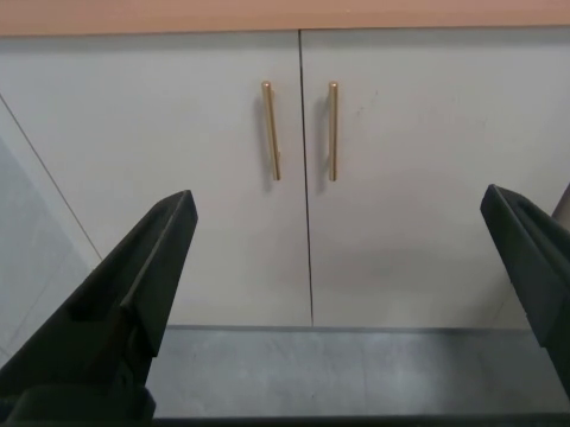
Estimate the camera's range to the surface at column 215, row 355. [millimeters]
~933 mm
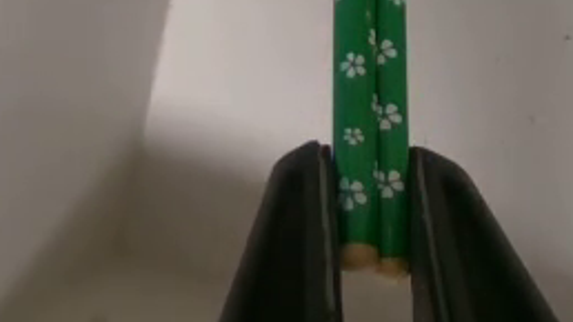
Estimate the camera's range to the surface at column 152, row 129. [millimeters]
~344 mm
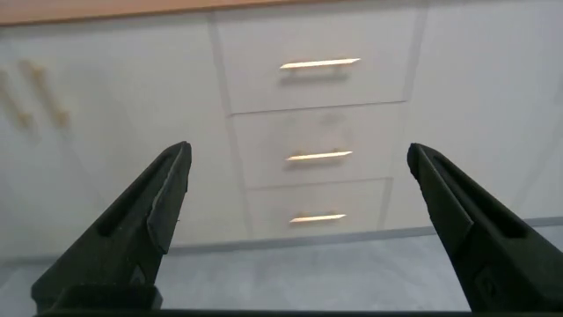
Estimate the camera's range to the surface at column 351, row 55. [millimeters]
~567 mm
